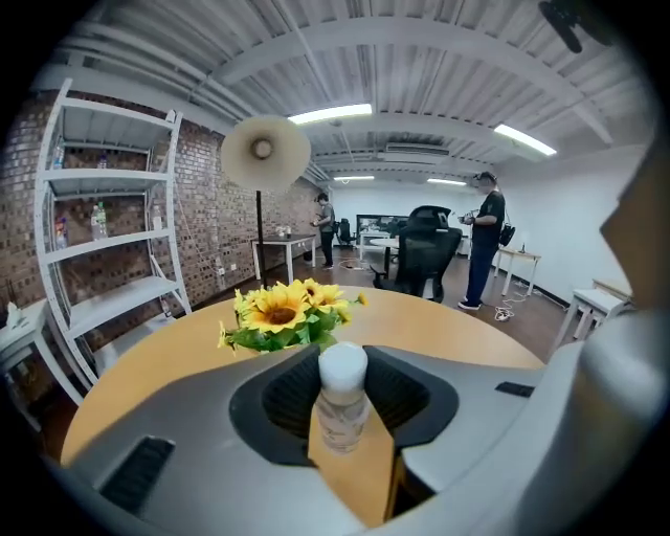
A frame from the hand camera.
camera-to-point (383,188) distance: 4.7 metres
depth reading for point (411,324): 0.4 metres
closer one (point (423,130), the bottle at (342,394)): the bottle at (342,394)
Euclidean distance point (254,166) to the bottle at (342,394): 0.4 metres
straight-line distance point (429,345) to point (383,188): 5.2 metres
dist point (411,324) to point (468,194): 6.1 metres
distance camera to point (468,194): 4.1 metres
